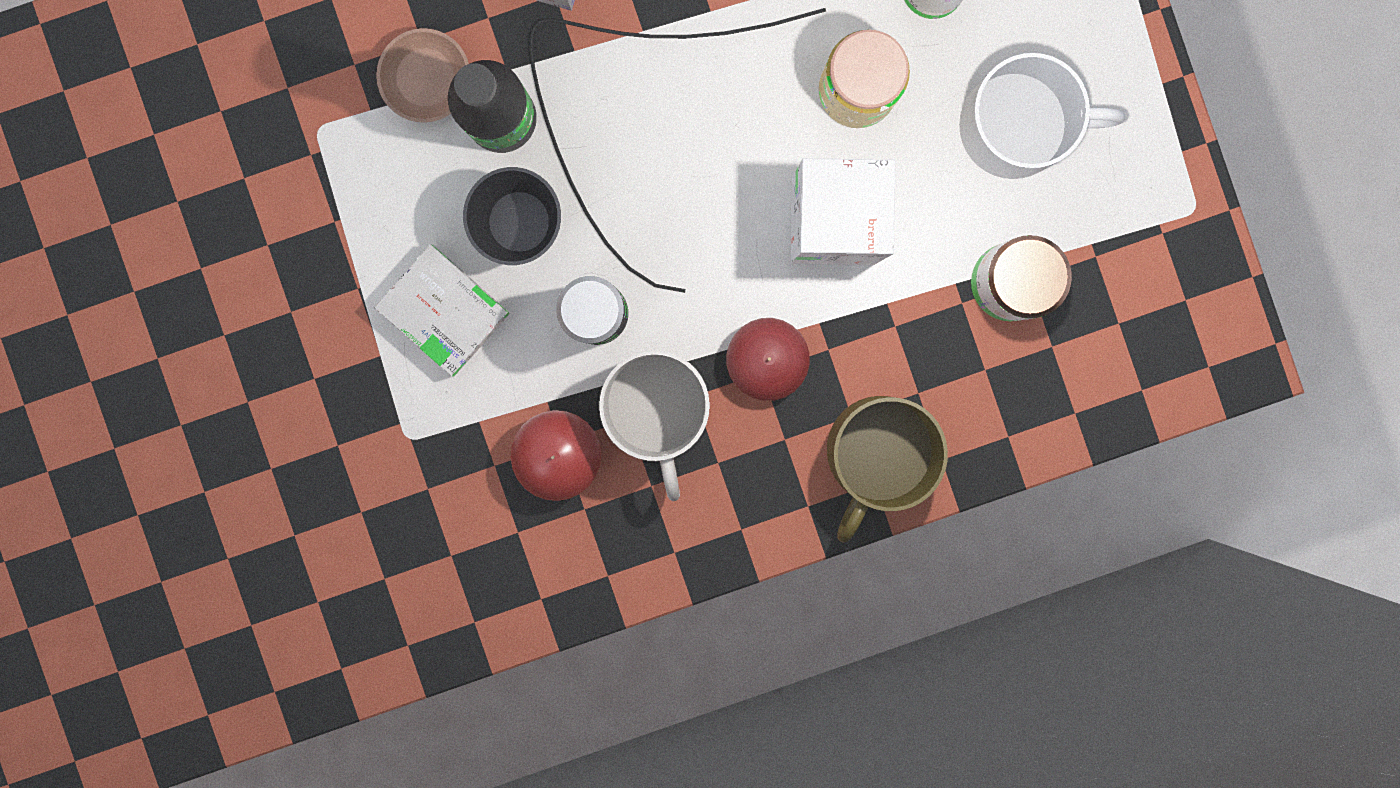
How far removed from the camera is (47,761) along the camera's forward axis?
75.92 inches

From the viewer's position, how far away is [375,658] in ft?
6.324

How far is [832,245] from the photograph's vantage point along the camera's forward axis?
1.732m

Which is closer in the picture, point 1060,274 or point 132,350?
point 1060,274

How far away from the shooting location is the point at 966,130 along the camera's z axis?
1.878 m

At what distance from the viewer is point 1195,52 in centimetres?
260.5

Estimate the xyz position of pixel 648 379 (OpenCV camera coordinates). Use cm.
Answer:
(-4.3, -1.2, 192.0)

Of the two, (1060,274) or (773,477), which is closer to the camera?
(1060,274)

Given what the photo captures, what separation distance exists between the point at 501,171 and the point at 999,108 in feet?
1.388

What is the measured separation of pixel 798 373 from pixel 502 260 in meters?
0.259

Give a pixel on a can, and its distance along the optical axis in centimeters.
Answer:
[1021, 278], 180.2 centimeters

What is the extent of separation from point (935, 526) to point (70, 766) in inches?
41.95

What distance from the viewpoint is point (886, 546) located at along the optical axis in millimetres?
2611

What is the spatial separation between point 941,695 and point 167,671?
742 millimetres

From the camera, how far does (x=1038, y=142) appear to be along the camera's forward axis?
1.918 meters

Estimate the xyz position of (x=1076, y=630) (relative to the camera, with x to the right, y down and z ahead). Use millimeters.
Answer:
(381, 239, 2310)

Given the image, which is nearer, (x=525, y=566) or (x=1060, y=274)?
(x=1060, y=274)

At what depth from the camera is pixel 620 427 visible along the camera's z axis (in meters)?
1.921
